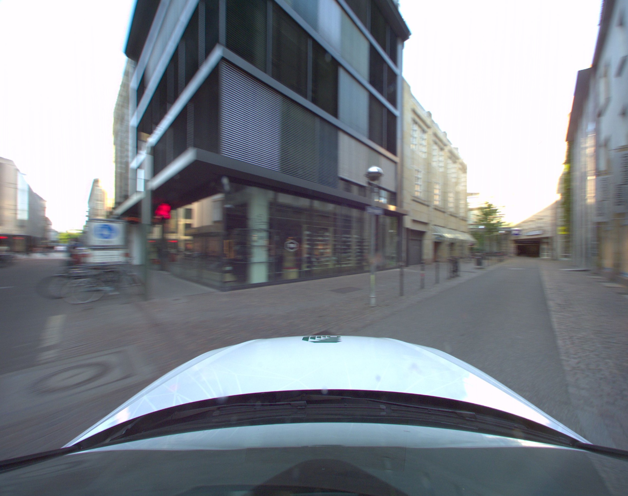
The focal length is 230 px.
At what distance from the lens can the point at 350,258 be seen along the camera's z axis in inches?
619

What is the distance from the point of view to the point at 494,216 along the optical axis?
3408 cm

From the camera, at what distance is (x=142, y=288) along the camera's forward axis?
726 centimetres

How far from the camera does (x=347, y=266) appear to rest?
50.3ft

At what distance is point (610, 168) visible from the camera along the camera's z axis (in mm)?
8507

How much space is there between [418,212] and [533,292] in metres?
13.0

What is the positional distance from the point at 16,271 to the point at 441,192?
34930 millimetres

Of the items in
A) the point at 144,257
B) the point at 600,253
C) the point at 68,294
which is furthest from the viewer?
the point at 600,253

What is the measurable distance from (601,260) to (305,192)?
56.7ft

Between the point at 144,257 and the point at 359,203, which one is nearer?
the point at 144,257

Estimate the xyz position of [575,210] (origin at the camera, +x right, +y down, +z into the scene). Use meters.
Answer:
(24.98, -3.51, 22.80)

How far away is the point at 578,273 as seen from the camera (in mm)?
13559

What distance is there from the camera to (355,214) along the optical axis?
13897 mm

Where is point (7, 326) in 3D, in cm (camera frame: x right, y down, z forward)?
(-602, 152, 455)

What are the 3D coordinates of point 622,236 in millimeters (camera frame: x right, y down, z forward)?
(13557, -422, 10490)

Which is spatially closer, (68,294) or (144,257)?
(144,257)

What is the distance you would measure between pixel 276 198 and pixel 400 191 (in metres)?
10.7

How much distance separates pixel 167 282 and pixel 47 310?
12.5 ft

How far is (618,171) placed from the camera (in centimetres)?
842

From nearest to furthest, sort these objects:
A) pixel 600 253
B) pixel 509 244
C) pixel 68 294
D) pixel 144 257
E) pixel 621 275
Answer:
pixel 144 257
pixel 68 294
pixel 621 275
pixel 600 253
pixel 509 244

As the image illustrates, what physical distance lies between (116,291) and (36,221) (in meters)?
97.6

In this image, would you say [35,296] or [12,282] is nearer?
[35,296]

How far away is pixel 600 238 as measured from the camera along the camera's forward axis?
13.6 m
